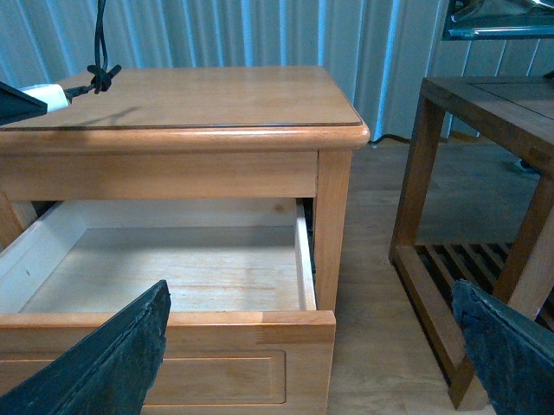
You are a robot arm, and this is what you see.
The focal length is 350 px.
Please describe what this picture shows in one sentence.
The picture shows a light wooden piece of furniture with an open, empty compartment, standing beside a darker wooden table with a slatted lower shelf in front of a blue panelled wall, with dark gripper jaws at the lower edge.
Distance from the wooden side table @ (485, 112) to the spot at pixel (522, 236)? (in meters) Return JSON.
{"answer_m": 0.191}
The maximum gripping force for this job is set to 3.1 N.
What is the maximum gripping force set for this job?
3.1 N
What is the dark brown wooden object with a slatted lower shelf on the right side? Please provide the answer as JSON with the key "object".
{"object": "table"}
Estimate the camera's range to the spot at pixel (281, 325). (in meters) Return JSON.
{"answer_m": 0.258}
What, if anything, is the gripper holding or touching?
Nothing
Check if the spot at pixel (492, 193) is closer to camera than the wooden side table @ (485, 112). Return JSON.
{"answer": false}
